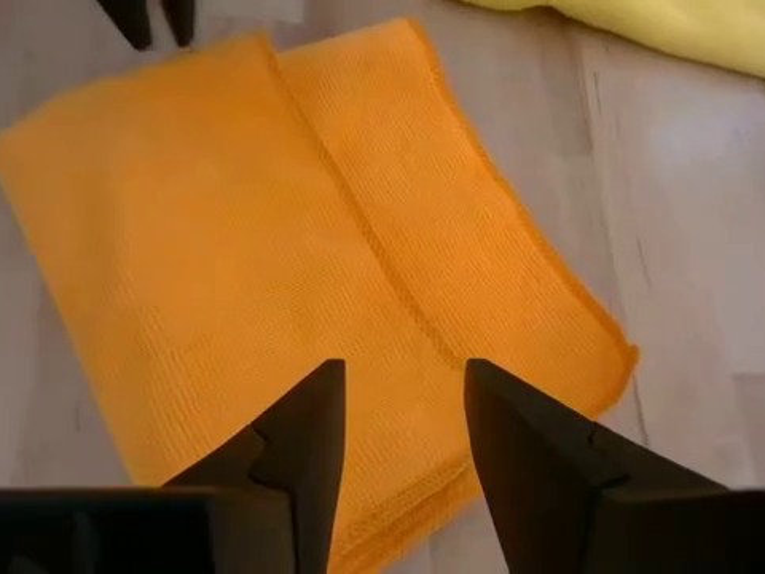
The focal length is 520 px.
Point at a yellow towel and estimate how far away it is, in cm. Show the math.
Position in the image: (270, 212)
Endpoints: (151, 69), (451, 514)
Apparent size = √((451 − 151)² + (514 − 69)²) = 537 px
Actual size ≈ 21.8 cm
Distance = focal length × actual size ÷ apparent size = 520 × 21.8 ÷ 537 = 21.1 cm
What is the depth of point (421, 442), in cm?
19.3
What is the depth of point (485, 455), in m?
0.09
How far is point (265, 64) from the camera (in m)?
0.23
